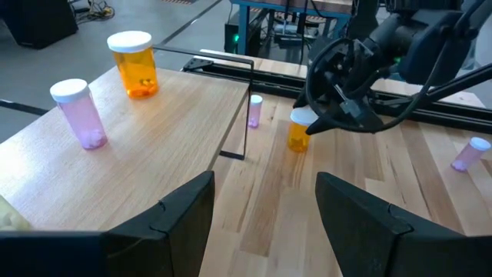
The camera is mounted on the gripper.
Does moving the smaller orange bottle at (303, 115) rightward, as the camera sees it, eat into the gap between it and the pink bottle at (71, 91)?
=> No.
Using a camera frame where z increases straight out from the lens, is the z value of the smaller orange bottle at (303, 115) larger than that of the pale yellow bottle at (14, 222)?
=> Yes.
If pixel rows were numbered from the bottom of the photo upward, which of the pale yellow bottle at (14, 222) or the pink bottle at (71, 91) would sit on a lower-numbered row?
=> The pale yellow bottle.
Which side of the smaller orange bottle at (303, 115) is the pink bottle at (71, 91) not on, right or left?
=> Right.
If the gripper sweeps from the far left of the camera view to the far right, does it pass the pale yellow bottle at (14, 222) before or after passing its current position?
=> Before.
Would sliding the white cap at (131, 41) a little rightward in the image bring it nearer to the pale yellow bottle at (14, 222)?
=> No.
